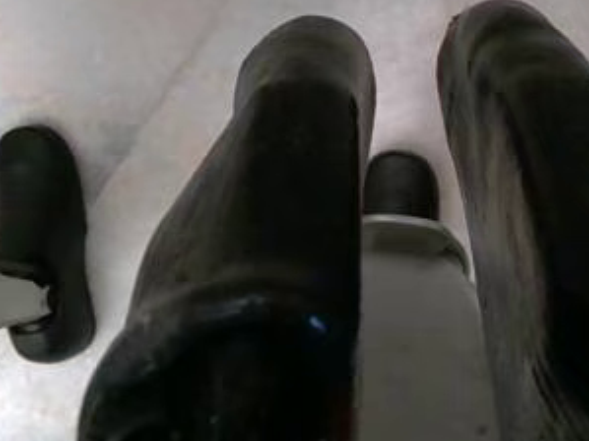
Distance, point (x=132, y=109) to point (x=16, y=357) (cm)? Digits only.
23.7

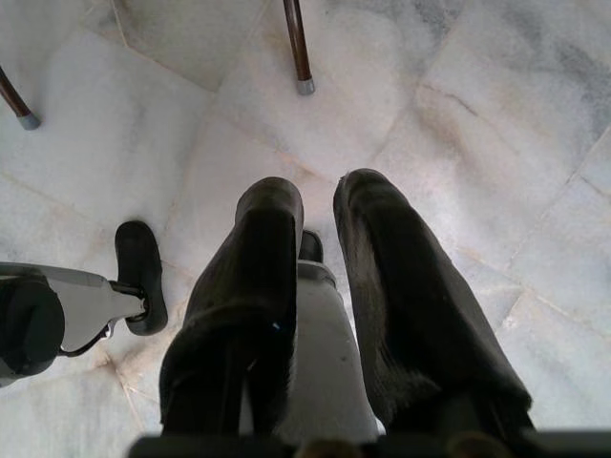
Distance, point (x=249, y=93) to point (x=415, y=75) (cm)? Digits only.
27.4

